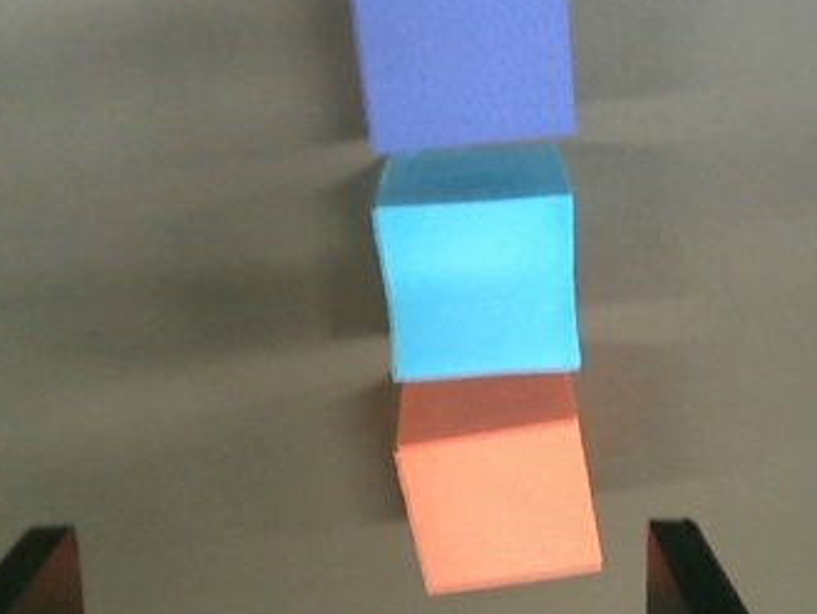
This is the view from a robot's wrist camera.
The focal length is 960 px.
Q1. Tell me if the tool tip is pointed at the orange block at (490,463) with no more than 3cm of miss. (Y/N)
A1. N

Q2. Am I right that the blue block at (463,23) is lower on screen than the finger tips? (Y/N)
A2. N

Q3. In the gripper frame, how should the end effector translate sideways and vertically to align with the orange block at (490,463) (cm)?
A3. 3.3cm right, 5.1cm down

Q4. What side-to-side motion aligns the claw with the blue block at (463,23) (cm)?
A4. 2.2cm right

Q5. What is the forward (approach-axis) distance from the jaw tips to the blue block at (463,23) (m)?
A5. 0.124m

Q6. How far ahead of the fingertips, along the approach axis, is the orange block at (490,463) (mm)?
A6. 153mm

